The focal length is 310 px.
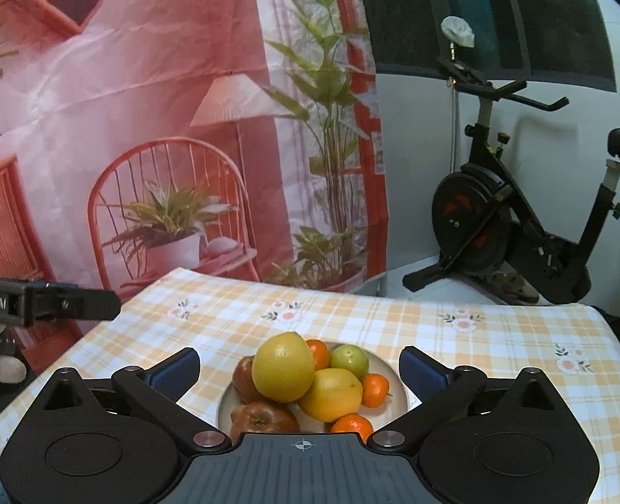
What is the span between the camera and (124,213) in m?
0.611

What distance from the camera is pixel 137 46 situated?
1.638 ft

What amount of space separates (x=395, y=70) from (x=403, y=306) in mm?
1293

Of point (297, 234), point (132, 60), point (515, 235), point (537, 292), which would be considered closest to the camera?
point (132, 60)

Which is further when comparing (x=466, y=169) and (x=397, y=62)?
(x=397, y=62)

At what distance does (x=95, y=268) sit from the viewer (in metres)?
0.599

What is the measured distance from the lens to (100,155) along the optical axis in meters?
0.539

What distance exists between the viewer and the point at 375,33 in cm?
124.2

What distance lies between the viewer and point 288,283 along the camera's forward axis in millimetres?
929

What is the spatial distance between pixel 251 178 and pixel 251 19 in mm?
448

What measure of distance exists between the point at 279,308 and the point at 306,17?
79.8 centimetres

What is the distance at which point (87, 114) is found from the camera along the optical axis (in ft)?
1.610

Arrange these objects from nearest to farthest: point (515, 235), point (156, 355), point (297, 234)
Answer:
point (156, 355), point (297, 234), point (515, 235)

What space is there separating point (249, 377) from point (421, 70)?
1.644 metres

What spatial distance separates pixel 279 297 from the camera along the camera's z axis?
20.61 inches

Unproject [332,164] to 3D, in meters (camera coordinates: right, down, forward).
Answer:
(0.068, -0.262, 0.889)

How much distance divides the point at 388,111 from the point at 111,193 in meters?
1.170

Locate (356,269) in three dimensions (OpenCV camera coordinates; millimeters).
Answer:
(159, 58, 1048)

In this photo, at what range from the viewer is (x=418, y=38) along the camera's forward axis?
1.325 m

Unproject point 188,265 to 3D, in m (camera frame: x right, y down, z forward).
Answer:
(-0.307, 0.030, 0.735)

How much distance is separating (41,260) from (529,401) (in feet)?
2.685

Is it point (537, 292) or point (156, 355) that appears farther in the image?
point (537, 292)
